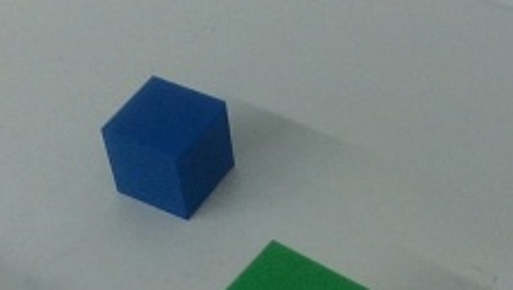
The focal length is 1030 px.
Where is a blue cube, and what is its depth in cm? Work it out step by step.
Location: (165, 135)
Edge pixels: (108, 121), (228, 170)
Apparent size = √((228 - 108)² + (170 - 121)²) = 130 px
True size ≈ 7.3 cm
Distance = focal length × true size / apparent size = 1030 × 7.3 / 130 = 57.8 cm
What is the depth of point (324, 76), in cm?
64.5
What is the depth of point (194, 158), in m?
0.551
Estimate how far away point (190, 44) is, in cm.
67.1
